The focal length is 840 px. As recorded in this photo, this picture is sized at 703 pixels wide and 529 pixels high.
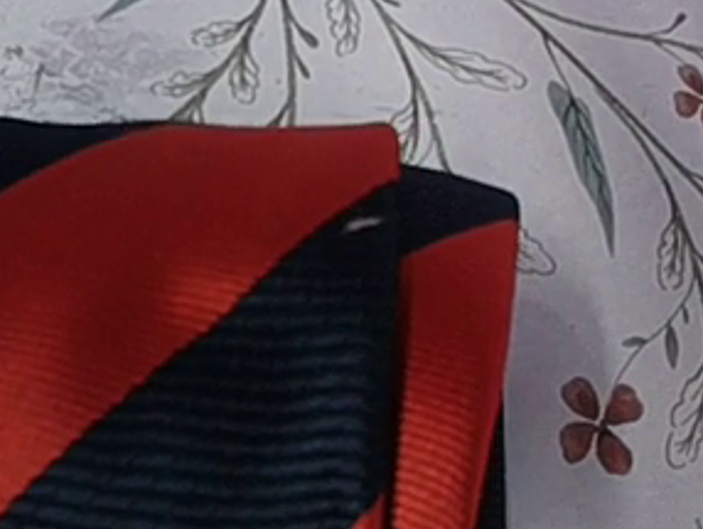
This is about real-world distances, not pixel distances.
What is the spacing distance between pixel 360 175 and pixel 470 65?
0.067 meters

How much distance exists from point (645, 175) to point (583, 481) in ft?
0.165

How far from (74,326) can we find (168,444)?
0.013 m

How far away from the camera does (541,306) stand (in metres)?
0.121

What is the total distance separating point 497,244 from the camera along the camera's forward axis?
3.07 inches

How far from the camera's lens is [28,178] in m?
0.073

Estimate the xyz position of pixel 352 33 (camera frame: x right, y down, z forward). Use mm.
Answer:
(1, -38, 135)

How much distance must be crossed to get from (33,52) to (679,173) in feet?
0.353

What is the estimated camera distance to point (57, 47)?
0.128 meters

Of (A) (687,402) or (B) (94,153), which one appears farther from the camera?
(A) (687,402)

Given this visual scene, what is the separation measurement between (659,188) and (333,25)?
0.194 feet

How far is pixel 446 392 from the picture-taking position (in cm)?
7.1

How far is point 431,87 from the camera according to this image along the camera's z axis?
0.132 metres

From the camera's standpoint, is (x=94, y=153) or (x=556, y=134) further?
(x=556, y=134)

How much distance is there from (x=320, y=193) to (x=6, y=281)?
0.028 m

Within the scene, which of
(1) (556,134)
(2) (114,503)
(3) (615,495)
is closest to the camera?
(2) (114,503)

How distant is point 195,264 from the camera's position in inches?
2.71

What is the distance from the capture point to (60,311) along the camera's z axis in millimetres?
67

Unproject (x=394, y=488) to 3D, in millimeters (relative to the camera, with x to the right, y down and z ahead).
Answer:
(4, 18, 68)

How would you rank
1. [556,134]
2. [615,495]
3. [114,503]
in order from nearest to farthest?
[114,503] → [615,495] → [556,134]

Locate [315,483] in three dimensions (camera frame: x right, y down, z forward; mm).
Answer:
(-3, 17, 66)

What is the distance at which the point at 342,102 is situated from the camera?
0.424ft

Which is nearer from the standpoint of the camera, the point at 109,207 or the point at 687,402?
the point at 109,207
